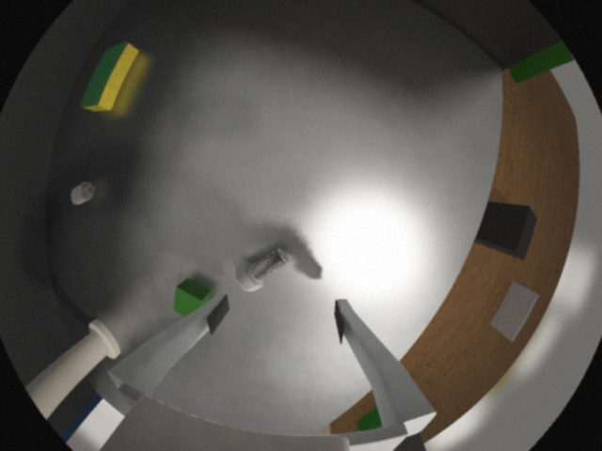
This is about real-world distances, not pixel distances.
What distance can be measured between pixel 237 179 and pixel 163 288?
6.46 inches

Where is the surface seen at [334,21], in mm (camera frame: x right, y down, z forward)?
(38, -236, 140)

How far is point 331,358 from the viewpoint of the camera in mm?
202

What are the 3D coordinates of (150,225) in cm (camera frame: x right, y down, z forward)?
(-17.3, -0.1, 18.3)

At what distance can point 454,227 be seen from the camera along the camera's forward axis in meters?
0.174

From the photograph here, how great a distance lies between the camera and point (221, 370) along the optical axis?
0.213 meters

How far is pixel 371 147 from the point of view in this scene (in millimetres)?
165

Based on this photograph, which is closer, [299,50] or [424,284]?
[299,50]

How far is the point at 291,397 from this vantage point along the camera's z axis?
0.718 ft

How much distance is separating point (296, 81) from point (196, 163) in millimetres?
127

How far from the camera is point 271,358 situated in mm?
205

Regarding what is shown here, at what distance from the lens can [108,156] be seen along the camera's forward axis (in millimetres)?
170

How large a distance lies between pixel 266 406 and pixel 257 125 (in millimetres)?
391

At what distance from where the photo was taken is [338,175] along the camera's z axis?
0.170 metres

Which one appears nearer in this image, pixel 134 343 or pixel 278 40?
pixel 278 40

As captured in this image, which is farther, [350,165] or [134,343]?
[134,343]

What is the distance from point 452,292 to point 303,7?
1.713m
